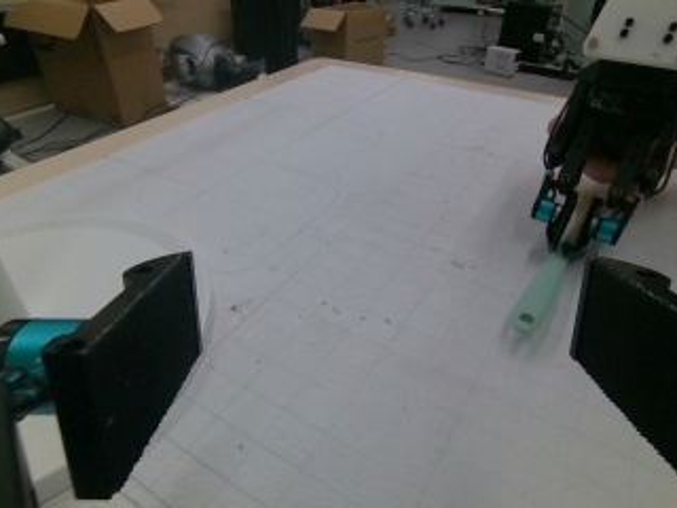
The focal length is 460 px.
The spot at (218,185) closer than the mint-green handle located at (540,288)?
no
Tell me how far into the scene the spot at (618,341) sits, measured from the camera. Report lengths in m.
0.082 meters.
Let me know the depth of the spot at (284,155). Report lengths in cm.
Approximately 43.7 centimeters.
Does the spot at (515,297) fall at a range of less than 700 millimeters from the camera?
yes
